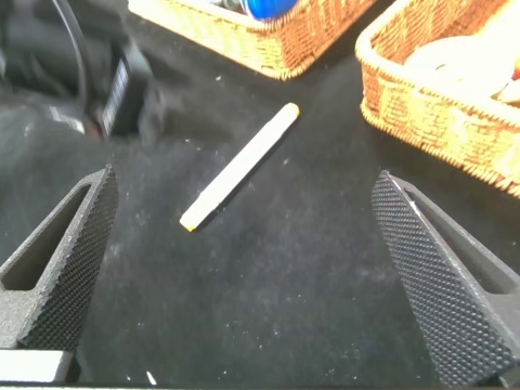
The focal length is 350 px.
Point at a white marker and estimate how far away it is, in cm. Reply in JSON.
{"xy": [262, 141], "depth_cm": 32.9}
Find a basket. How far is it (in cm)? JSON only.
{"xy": [277, 47], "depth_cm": 33.7}
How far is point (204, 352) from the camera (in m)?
0.259
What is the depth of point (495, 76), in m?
0.231
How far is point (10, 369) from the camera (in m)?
0.069
